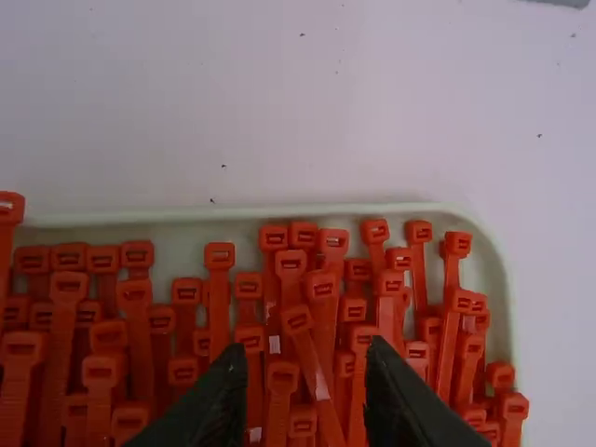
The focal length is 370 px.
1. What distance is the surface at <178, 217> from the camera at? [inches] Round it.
4 inches
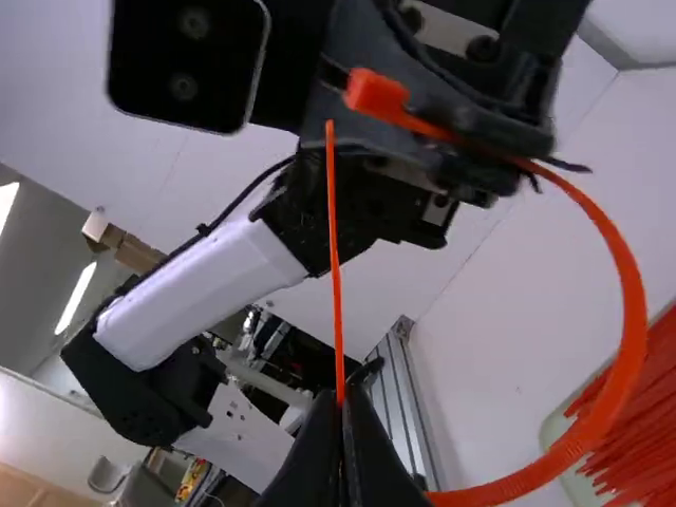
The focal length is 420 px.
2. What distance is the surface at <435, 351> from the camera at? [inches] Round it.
31 inches
